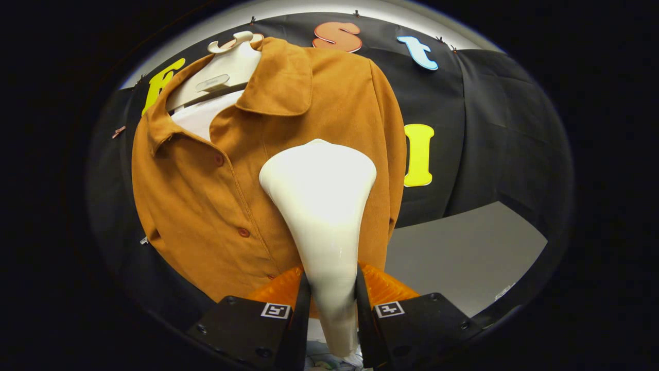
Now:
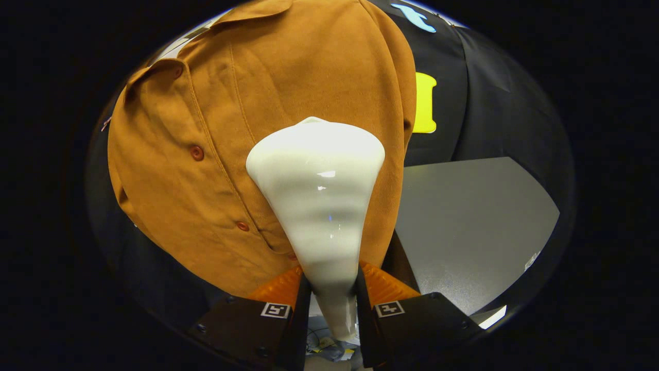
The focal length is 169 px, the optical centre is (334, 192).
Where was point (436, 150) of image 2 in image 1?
[432, 200]
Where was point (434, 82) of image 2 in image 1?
[432, 132]
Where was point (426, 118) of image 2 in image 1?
[422, 171]
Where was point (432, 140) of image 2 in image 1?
[428, 191]
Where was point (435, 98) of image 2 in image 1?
[432, 149]
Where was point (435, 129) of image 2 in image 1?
[431, 181]
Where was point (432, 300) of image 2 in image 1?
on the gripper
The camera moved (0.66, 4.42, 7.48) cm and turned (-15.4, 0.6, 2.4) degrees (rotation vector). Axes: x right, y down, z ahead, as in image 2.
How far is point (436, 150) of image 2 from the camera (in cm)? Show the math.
In image 1: (432, 200)
Lens distortion: too large to triangulate
Depth ≈ 76.4 cm
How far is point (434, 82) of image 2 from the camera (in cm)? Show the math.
In image 1: (432, 132)
Lens distortion: too large to triangulate
Depth ≈ 50.0 cm
